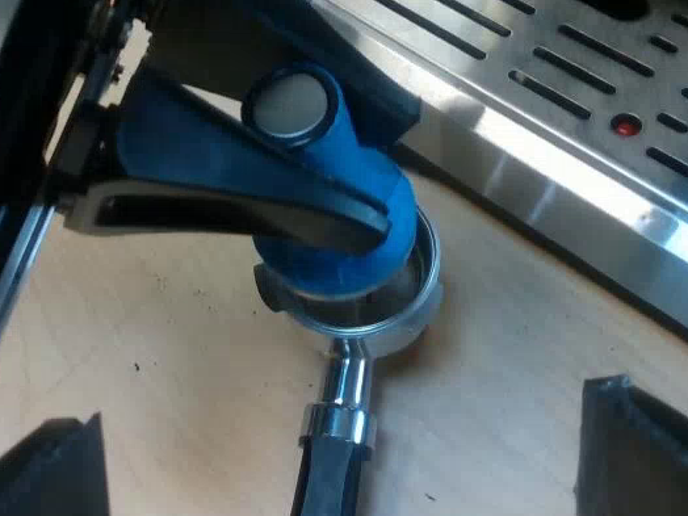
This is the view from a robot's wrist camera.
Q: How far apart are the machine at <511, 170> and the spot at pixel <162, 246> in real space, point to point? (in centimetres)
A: Roughly 15.7 centimetres.
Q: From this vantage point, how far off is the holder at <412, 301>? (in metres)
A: Roughly 0.264 metres.
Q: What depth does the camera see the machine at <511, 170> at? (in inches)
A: Roughly 12.1 inches.
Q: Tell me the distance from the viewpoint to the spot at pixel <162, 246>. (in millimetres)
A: Roughly 359 millimetres.
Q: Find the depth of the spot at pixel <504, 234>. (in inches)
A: Roughly 13.6 inches.
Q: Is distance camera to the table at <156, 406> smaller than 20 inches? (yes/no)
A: Yes.
